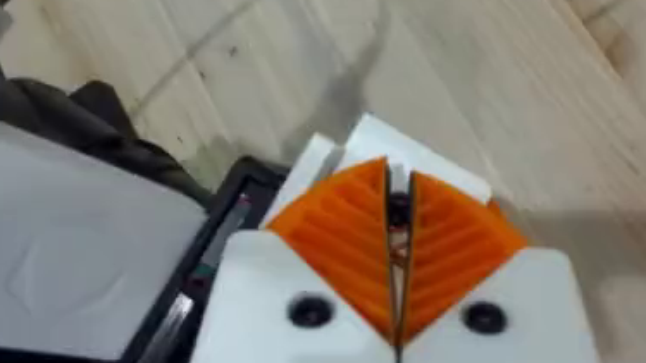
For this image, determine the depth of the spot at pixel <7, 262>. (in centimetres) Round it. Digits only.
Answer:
18
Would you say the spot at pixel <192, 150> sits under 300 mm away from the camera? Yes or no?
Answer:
No
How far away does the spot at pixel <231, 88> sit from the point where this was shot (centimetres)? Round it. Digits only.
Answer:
43
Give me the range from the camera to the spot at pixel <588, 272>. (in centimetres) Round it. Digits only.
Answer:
36
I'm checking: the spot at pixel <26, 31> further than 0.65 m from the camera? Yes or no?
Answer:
No
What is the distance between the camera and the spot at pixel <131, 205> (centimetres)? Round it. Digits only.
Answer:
20
